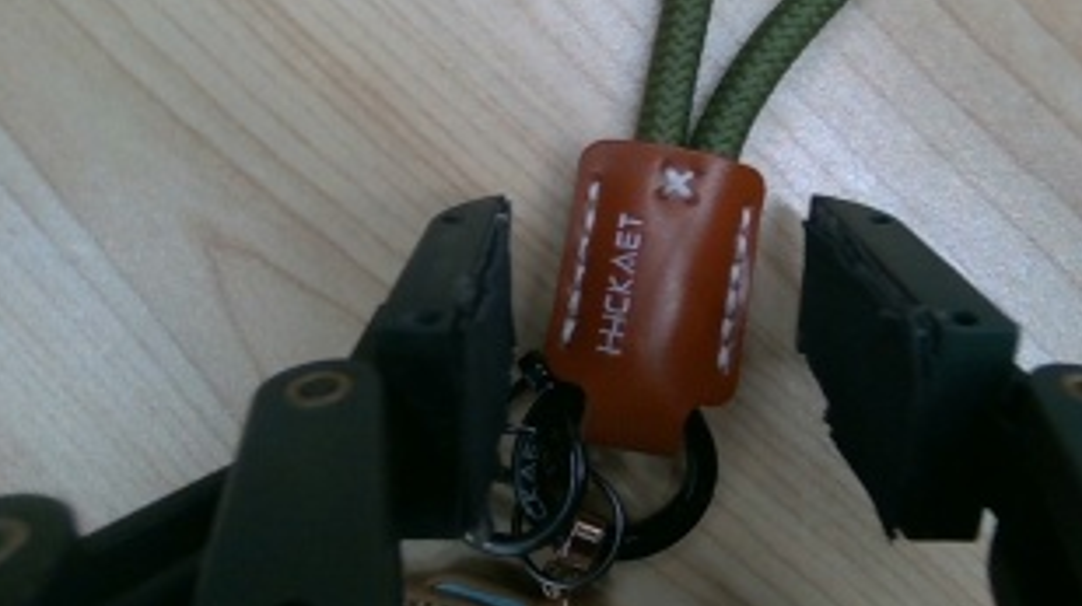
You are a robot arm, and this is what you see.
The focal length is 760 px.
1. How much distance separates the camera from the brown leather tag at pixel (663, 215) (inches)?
Looks like 3.8 in.
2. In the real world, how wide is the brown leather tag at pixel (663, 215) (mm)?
About 24 mm, judging by the image.
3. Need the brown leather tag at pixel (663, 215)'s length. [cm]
Roughly 3.9 cm at its longest.
